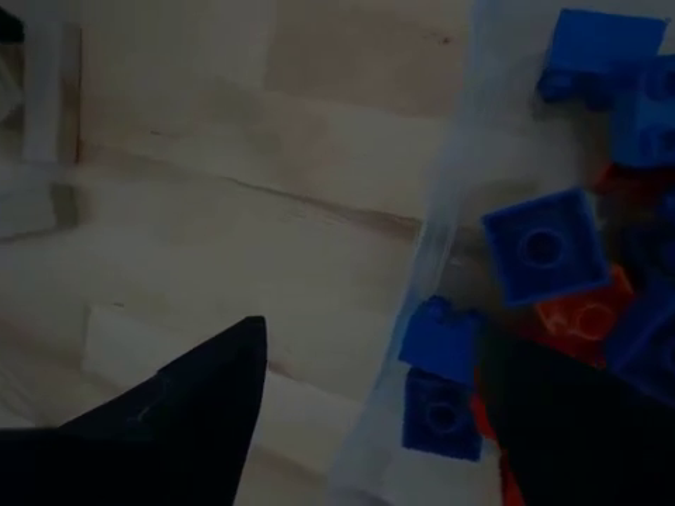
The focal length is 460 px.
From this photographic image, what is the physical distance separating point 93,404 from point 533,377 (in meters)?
0.279

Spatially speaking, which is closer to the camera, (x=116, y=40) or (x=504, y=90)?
(x=504, y=90)

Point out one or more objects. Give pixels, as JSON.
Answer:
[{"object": "clear bin", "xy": [442, 281]}]

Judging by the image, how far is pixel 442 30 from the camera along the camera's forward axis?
198 millimetres

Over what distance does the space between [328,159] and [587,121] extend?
0.364 ft

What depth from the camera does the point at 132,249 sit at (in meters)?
0.256

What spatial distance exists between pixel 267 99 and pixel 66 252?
15.6 cm

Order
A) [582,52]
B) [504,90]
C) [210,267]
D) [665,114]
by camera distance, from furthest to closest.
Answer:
[210,267] > [504,90] > [582,52] > [665,114]

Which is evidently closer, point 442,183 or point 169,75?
point 442,183

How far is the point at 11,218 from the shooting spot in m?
0.264

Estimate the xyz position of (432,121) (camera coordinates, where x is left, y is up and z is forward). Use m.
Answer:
(-0.042, 0.058, 0.202)

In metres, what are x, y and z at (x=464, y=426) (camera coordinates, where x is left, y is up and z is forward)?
(-0.053, -0.072, 0.188)

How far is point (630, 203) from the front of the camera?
0.593 ft

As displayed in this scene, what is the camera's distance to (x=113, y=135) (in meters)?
0.252

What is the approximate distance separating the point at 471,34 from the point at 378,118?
0.170 ft

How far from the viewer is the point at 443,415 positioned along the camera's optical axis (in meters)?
0.192

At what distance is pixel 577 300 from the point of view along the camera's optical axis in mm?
168

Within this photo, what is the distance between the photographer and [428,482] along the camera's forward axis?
0.220 meters
